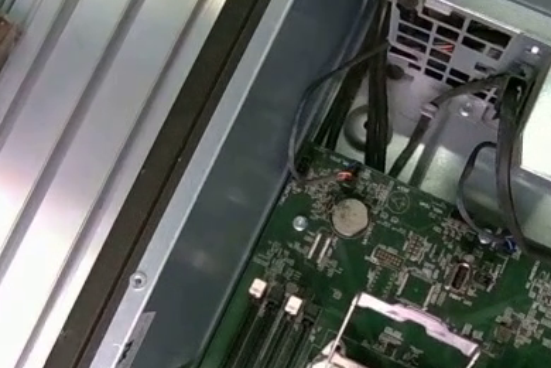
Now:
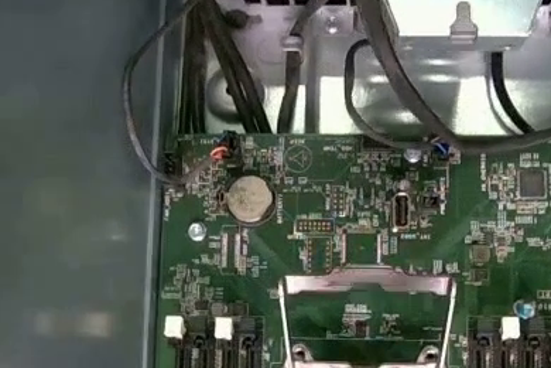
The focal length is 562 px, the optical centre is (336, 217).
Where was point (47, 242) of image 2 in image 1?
[220, 203]
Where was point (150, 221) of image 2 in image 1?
[270, 201]
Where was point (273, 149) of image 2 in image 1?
[382, 186]
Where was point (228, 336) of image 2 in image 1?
[293, 312]
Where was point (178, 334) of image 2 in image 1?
[258, 294]
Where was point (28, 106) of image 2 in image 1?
[253, 112]
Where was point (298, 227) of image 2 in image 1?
[376, 253]
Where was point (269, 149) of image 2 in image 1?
[379, 185]
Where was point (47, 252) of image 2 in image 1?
[217, 209]
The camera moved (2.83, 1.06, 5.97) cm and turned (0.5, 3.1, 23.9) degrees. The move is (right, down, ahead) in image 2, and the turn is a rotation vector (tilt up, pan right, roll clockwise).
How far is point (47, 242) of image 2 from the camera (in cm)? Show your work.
Same point in image 1: (220, 203)
Lens distortion: small
With the camera's turn undone = (220, 203) rotated by (-0.5, -3.1, -23.9) degrees = (194, 263)
Shift in x = 194 - 47 = 147 px
Pixels from centre = 194 - 336 = -142 px
Depth = (focal length · move right - pixels from centre · move ahead) / shift = (562 · 2.83 - (-142) · 5.97) / 147 = (1590.46 - (-847.74)) / 147 = 2438.2 / 147 = 16.6 cm
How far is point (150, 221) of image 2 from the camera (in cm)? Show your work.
Same point in image 1: (270, 201)
Lens distortion: small
With the camera's turn undone = (270, 201) rotated by (-0.5, -3.1, -23.9) degrees = (240, 240)
Shift in x = 240 - 150 = 90 px
Pixels from centre = 240 - 336 = -96 px
Depth = (focal length · move right - pixels from centre · move ahead) / shift = (562 · 2.83 - (-96) · 5.97) / 90 = (1590.46 - (-573.12)) / 90 = 2163.58 / 90 = 24.0 cm
